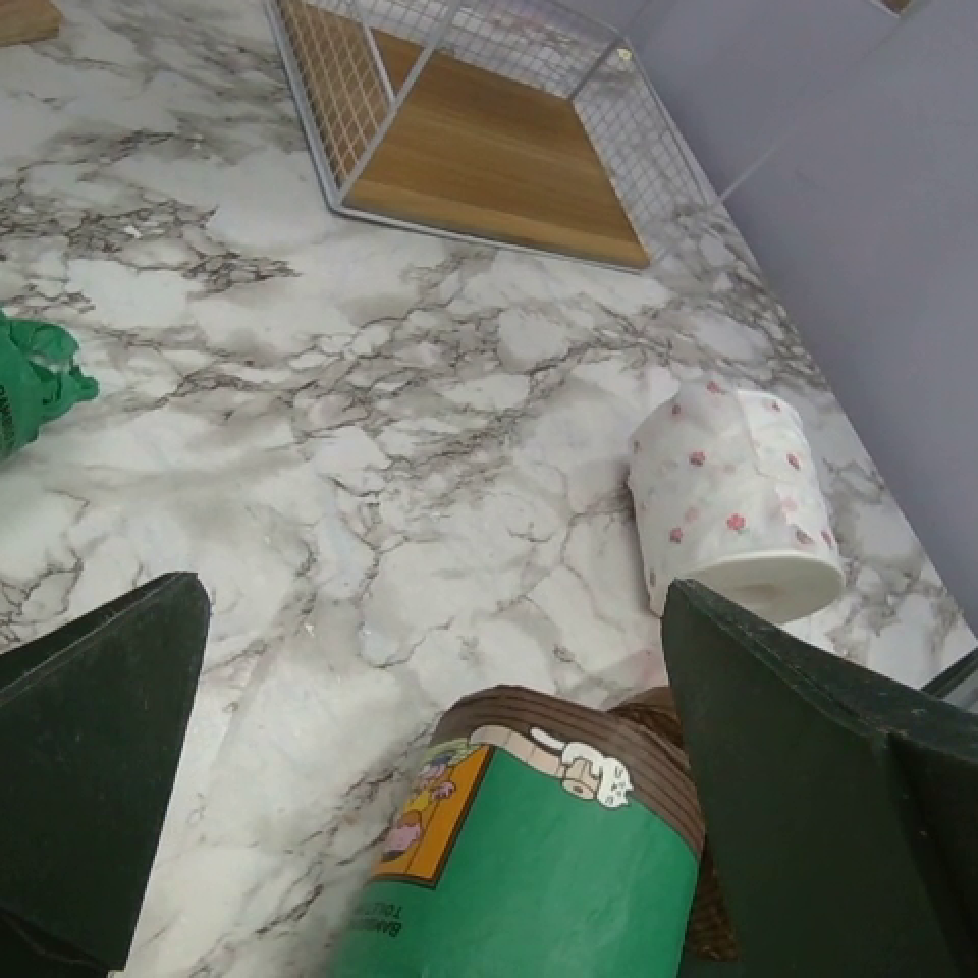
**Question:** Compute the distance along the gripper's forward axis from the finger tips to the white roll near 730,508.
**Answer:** 19.6 cm.

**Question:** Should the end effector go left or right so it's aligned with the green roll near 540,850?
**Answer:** Right.

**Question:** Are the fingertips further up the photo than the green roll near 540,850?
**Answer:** Yes.

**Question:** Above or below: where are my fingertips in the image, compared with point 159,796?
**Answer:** Above.

